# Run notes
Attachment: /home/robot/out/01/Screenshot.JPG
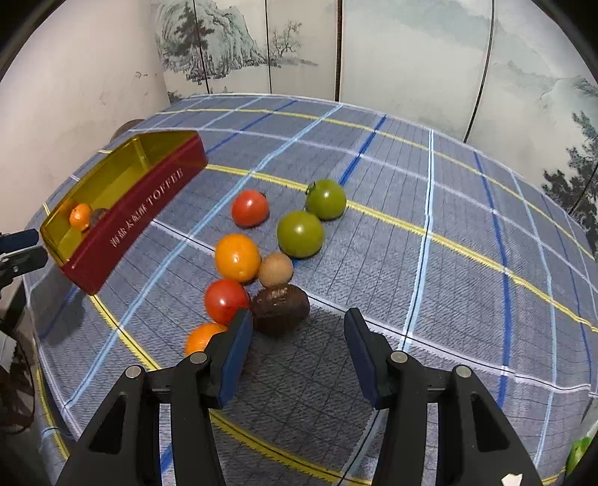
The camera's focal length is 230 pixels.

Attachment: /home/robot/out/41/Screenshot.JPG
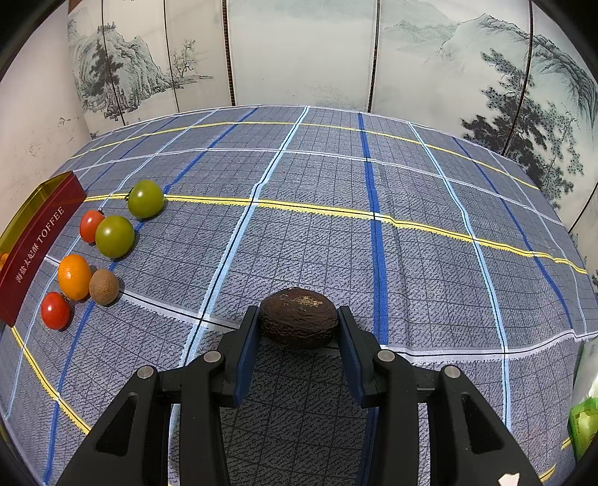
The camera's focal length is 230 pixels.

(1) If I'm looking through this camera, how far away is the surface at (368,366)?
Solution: 2.8 in
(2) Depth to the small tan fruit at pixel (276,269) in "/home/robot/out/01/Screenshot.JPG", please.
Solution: 6.2 in
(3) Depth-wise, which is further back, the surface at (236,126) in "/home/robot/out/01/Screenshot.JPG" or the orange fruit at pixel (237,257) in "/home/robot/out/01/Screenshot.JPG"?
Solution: the surface at (236,126) in "/home/robot/out/01/Screenshot.JPG"
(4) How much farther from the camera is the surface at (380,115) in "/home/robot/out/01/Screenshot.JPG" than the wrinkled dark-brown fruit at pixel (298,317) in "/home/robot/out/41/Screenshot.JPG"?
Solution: 11.8 in
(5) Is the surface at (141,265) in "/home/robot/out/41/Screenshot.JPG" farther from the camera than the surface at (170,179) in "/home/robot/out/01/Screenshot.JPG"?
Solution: no
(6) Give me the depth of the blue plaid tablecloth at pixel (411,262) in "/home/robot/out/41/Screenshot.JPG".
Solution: 6.0 in
